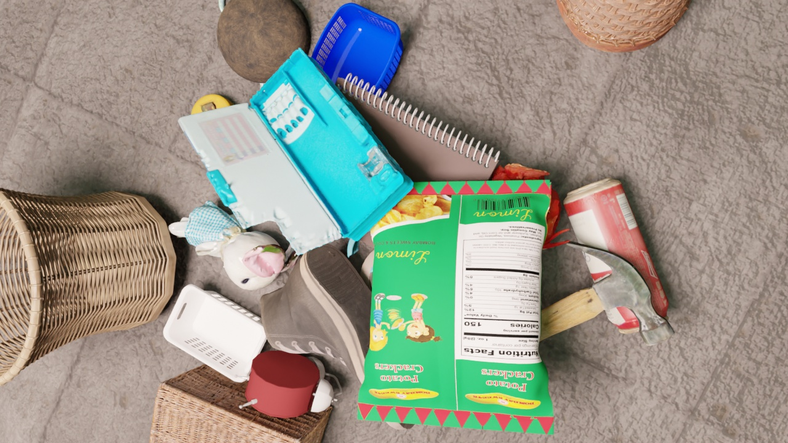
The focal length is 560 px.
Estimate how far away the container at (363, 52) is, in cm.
70.6
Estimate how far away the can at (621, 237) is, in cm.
64.1
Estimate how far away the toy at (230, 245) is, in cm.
72.0
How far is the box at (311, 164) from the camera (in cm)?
62.2
